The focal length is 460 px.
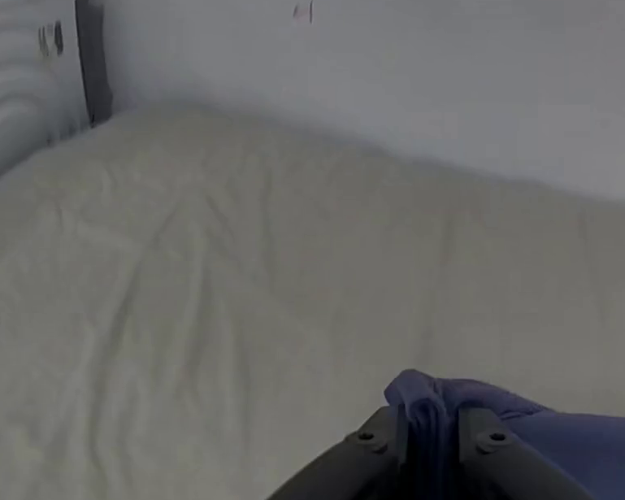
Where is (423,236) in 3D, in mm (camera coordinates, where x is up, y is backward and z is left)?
(19, -673, -164)

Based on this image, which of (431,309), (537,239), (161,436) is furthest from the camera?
(537,239)

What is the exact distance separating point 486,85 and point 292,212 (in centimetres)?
47.2

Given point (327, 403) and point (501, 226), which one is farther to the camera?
point (501, 226)

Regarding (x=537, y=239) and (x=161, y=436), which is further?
(x=537, y=239)

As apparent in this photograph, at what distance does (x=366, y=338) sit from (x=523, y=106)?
0.612 m

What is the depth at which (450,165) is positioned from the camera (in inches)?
37.55

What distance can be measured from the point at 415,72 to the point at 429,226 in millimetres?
375

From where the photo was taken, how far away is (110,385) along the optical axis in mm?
457

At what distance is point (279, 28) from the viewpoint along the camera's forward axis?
0.942 m

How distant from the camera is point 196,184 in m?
0.791

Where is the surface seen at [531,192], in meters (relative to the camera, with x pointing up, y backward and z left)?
(0.107, -0.792, -0.408)

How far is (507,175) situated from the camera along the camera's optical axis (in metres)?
0.914

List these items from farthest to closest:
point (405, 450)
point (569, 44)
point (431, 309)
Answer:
point (569, 44), point (431, 309), point (405, 450)

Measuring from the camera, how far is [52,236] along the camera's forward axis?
66.0 centimetres

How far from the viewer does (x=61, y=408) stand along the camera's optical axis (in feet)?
1.406

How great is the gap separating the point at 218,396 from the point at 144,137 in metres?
0.677

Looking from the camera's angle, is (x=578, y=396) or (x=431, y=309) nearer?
(x=578, y=396)

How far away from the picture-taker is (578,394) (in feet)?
1.389

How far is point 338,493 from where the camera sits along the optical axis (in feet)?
0.254

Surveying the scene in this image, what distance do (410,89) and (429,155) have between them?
0.507 ft

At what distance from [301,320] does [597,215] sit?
1.898ft

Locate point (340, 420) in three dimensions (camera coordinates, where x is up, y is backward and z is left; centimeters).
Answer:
(-16.3, -42.6, -2.1)
